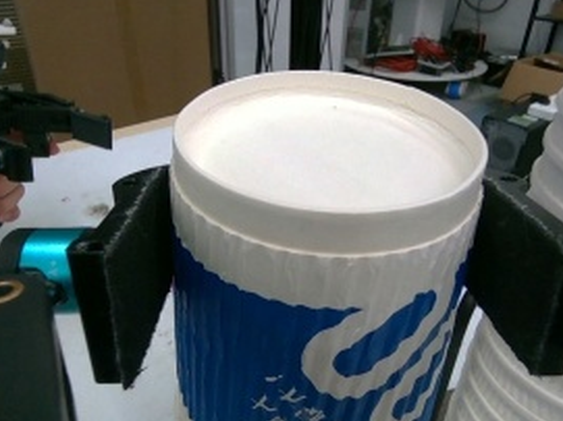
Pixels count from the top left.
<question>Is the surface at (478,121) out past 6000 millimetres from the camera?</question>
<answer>no</answer>
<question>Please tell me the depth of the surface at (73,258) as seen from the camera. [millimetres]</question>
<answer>Looks like 70 millimetres.</answer>
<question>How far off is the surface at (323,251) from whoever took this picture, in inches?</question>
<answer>Maybe 2.7 inches.</answer>
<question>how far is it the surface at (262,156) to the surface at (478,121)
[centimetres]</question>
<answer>Around 278.2 centimetres.</answer>
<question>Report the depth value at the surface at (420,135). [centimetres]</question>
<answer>The depth is 9.4 centimetres.</answer>
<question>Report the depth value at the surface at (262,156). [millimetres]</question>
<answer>The surface at (262,156) sits about 84 millimetres away.</answer>
